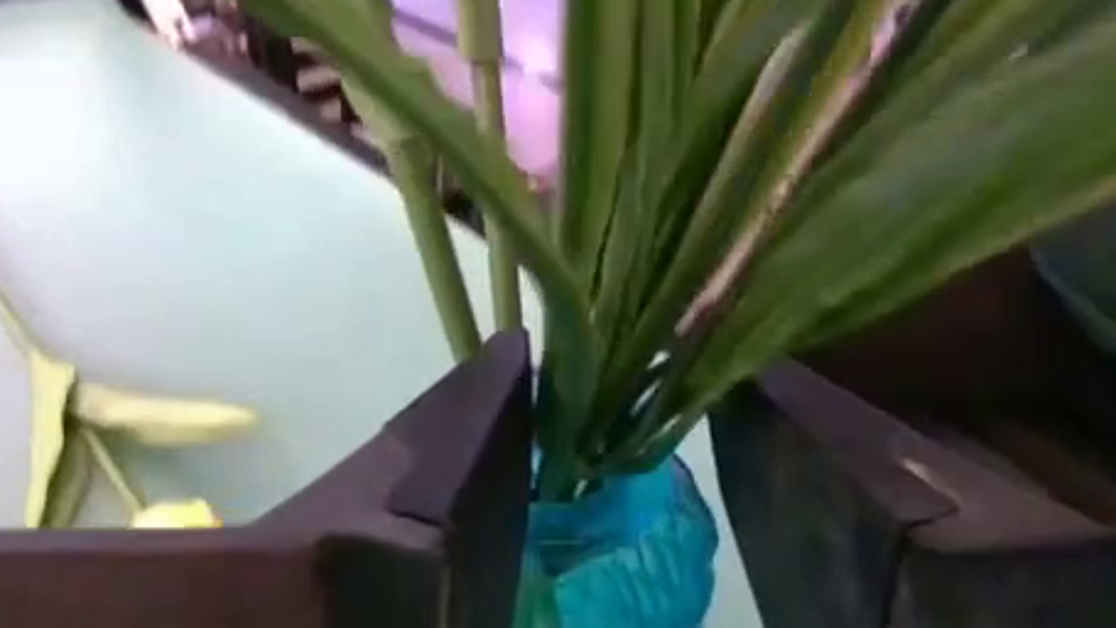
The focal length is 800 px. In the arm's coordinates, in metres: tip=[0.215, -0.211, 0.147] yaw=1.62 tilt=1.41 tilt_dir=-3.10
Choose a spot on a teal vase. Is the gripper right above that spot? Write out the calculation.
Teal vase: pixel (616, 565)
Spot straight below the gripper: (618, 368)
Offset right in the picture ≈ 0.001 m
Offset up in the picture ≈ -0.015 m
Picture right, in the arm's axes = (cos(yaw), sin(yaw)) = (cos(1.62), sin(1.62)) = (-0.049, 0.999)
Picture up, in the arm's axes = (-sin(yaw), cos(yaw)) = (-0.999, -0.049)
Move = offset right × picture right + offset up × picture up = 0.001 × (-0.049, 0.999) + (-0.015) × (-0.999, -0.049) = (0.015, 0.002) m
New position = tip + move = (0.215, -0.211) + (0.015, 0.002) = (0.230, -0.209) m
Length of the move = √(0.015² + 0.002²) = 0.015 m
Lined up (within 0.02 m)? 0.015 < 0.02, so yes
